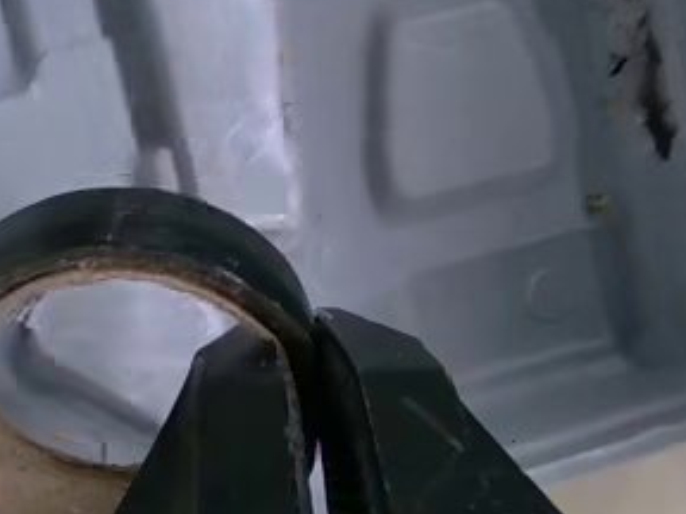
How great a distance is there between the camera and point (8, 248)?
80 millimetres

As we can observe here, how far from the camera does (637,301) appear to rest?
0.142m

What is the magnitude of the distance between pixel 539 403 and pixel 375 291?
2.8 cm

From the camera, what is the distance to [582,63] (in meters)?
0.139

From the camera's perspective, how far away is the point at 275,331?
0.286 feet

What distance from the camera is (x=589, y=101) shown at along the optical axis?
5.50 inches

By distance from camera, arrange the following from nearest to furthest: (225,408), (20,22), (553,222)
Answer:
(225,408), (20,22), (553,222)

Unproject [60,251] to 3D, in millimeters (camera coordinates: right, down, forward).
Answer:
(-25, 0, 79)

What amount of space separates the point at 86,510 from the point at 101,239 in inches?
1.57

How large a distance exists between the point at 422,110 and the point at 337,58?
0.014m

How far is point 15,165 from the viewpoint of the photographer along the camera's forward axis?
0.115 metres

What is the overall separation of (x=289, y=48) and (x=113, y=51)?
2.4 centimetres

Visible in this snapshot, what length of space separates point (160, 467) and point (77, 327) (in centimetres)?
4.8

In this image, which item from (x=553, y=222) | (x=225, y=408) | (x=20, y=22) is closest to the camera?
(x=225, y=408)

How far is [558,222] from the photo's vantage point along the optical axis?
14.0cm

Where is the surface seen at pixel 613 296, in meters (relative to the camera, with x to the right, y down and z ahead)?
(0.039, 0.006, 0.142)

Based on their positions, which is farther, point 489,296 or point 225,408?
point 489,296

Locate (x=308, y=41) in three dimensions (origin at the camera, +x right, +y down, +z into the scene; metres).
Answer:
(-0.005, -0.029, 0.129)

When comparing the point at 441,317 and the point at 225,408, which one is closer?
the point at 225,408

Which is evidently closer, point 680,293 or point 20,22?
point 20,22

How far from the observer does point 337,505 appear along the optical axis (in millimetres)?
81

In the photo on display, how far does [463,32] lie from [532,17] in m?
0.011

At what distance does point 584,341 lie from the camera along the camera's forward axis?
0.142 m
